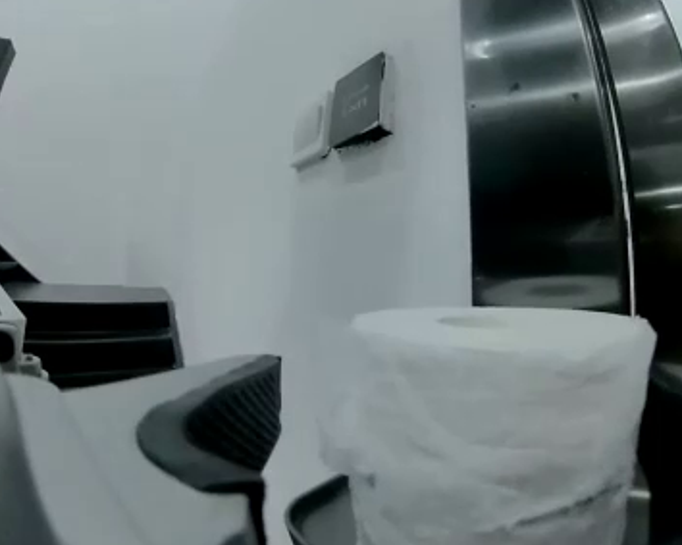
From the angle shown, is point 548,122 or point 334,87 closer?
point 548,122

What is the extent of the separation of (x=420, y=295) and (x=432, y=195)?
8.4 centimetres

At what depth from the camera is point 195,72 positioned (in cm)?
103.8

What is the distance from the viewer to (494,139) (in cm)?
12.4

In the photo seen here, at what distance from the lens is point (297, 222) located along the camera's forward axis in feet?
1.305

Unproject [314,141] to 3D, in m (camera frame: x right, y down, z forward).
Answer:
(-0.039, -0.159, 0.351)

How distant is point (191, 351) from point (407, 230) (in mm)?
891

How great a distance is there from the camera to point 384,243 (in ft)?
0.881

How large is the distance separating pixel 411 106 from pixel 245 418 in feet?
0.852

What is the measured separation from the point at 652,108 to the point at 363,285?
373 millimetres

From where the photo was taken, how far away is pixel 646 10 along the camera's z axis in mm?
126

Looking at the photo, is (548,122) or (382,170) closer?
(548,122)

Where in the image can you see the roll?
(498, 368)

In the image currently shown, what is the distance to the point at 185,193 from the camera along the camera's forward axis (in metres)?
1.005

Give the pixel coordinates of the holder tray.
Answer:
(316, 538)

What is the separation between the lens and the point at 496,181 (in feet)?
0.413

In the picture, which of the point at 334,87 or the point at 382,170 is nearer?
the point at 382,170

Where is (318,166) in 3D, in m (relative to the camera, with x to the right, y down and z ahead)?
(-0.032, -0.129, 0.359)

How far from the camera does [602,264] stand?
88 mm
